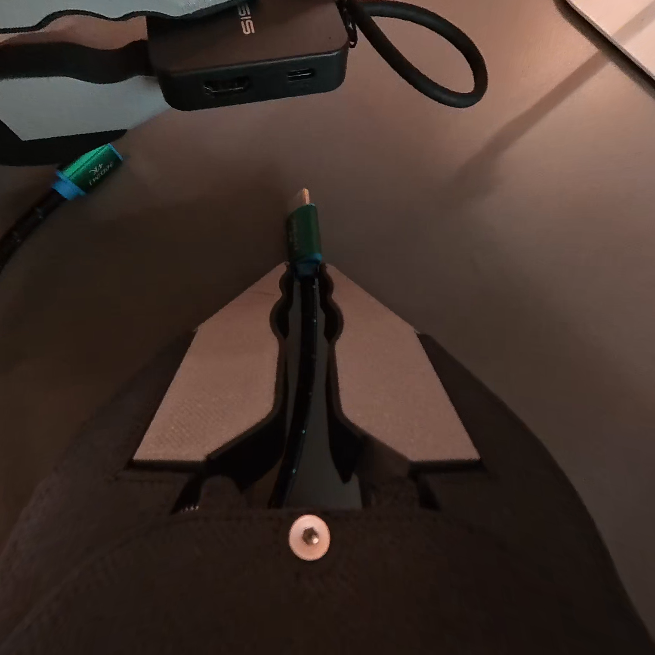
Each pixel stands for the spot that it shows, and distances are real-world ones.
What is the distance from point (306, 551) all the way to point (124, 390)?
0.051 m

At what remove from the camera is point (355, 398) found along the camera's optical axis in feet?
0.258

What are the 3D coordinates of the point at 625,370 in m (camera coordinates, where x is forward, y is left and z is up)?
(0.159, -0.126, -0.017)

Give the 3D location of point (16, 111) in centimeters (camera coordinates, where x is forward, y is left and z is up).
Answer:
(11.4, 11.5, 8.0)

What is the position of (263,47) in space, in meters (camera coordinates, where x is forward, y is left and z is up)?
(0.095, 0.020, 0.084)

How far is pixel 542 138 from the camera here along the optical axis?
0.582 feet

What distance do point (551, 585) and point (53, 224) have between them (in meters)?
0.217

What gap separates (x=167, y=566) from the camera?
0.048 m

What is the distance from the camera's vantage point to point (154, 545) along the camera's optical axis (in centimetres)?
5.0

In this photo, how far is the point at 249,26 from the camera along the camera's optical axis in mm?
98

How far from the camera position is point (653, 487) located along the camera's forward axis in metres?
0.152

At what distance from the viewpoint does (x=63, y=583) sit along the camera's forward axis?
0.152 feet

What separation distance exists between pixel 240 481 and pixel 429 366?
50 mm

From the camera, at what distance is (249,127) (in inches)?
6.82

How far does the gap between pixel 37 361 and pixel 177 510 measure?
0.141 metres

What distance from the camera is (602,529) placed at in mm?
148

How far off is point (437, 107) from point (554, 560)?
0.644 ft

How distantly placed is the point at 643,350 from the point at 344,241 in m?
0.138
